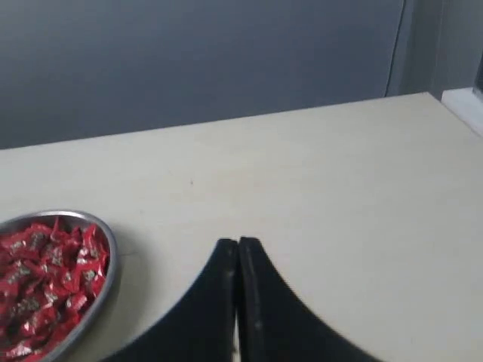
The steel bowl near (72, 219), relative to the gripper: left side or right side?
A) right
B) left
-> B
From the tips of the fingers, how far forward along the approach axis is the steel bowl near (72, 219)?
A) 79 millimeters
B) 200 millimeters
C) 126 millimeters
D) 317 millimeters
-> D
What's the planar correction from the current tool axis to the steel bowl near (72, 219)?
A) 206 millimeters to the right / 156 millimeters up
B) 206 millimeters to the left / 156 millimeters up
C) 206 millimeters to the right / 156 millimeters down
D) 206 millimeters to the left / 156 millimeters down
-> D
